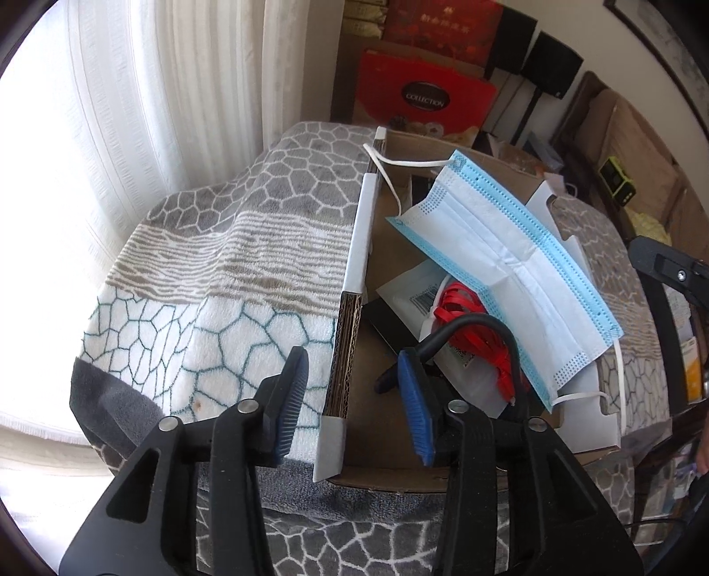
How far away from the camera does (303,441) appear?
139 millimetres

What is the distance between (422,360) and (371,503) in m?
0.092

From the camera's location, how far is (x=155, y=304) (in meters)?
0.231

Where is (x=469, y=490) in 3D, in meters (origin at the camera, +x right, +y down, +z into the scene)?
(0.026, 0.046, 0.045)

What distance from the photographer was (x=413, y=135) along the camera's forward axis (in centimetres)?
21.3

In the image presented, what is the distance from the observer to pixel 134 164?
0.770ft

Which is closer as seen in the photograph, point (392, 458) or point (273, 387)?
point (273, 387)

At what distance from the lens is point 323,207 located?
237 millimetres

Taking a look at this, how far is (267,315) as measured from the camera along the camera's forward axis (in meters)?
0.179

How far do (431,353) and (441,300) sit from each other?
41mm

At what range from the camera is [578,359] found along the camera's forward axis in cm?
12.9

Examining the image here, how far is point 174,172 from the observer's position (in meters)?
0.314

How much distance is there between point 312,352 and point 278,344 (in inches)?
0.90

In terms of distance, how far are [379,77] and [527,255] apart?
1.816ft

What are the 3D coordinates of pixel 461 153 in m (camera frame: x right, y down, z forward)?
(0.074, -0.091, 0.160)

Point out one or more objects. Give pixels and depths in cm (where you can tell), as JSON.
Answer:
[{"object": "red cord", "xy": [469, 332]}, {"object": "blue face mask", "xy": [510, 261], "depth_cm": 16.8}]

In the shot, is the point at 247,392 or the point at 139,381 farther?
the point at 139,381
